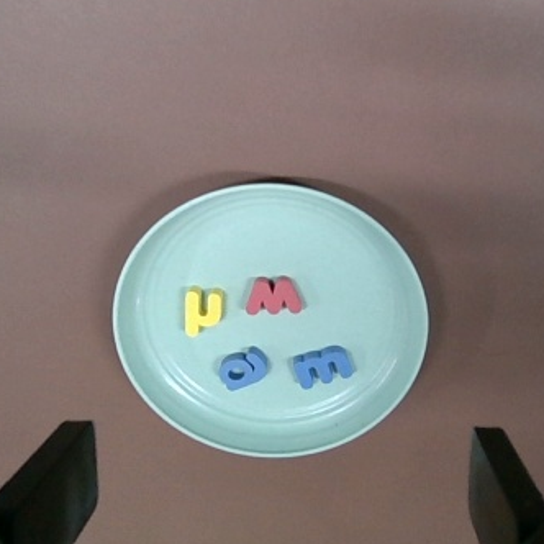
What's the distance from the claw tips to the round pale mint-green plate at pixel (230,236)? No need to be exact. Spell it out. twenty-five centimetres
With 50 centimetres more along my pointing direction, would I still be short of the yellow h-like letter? no
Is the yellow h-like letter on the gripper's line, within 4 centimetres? no
